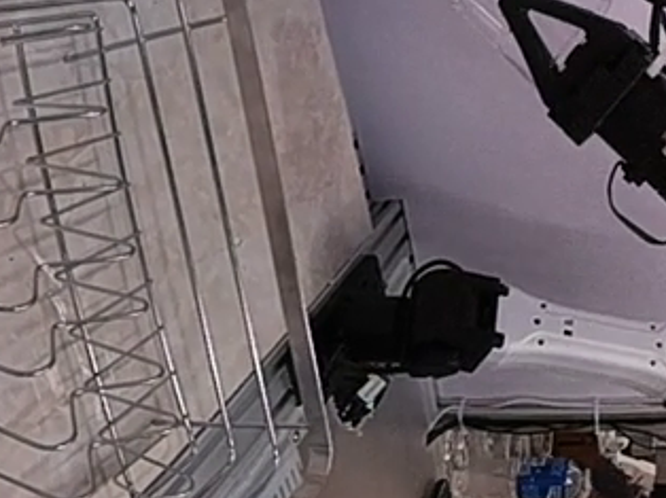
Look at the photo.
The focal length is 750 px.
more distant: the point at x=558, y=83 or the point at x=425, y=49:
point at x=425, y=49
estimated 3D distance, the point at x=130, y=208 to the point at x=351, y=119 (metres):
0.423
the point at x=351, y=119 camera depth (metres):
0.828
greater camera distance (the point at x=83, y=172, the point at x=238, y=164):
point at x=238, y=164
